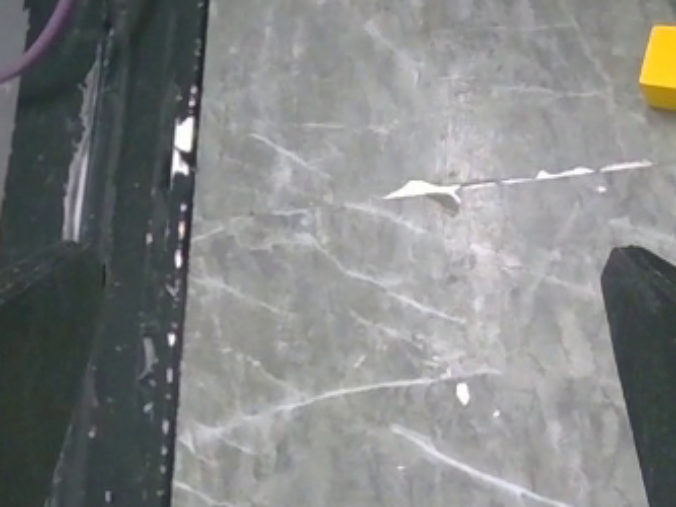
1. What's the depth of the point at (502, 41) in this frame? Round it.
38 cm
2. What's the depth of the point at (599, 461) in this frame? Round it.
32 cm
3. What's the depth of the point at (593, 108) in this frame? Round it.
35 cm
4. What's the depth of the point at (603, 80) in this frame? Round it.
35 cm
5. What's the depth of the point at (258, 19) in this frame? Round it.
44 cm
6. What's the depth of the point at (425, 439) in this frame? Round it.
35 cm
